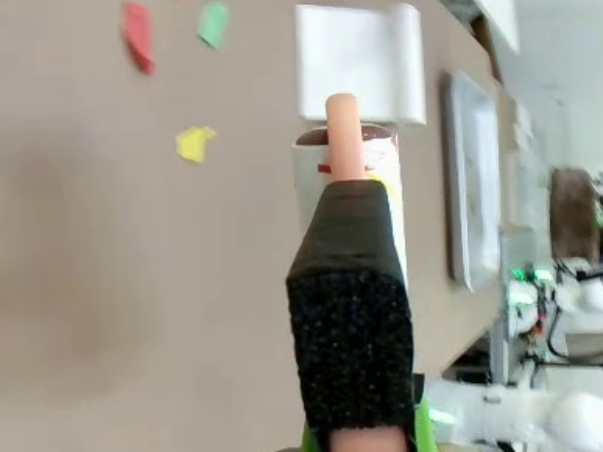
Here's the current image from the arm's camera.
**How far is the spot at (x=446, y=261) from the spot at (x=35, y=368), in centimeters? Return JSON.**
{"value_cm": 69}

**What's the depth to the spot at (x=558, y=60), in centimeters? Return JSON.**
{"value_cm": 349}

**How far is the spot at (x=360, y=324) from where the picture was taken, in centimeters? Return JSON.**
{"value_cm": 9}

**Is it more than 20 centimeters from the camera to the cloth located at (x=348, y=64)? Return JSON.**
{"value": true}

